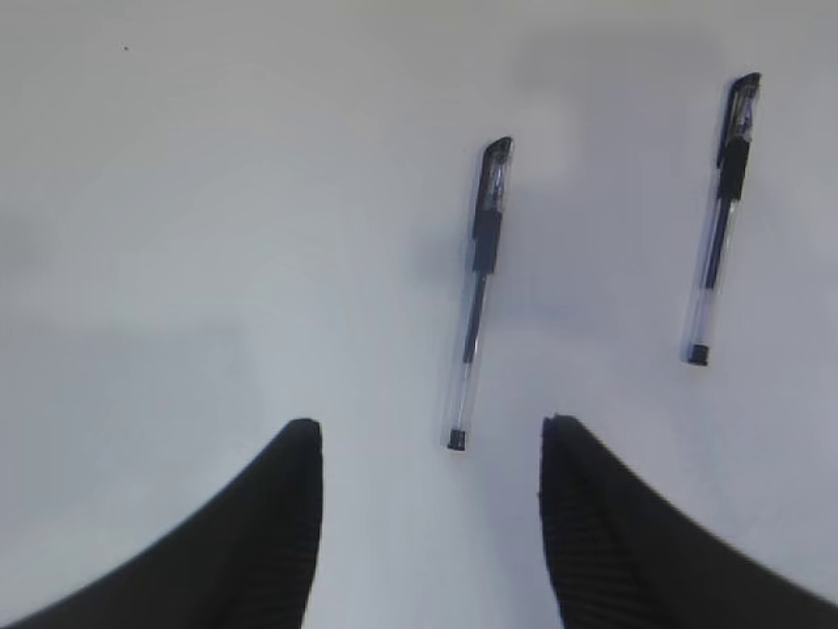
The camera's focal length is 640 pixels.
Pointing the fingers straight at the pen near 737,123 calls for a shift of 15.4 centimetres right and 3.5 centimetres up.
Along where the gripper points, the separation between its tips and the pen near 737,123 is 23.1 centimetres.
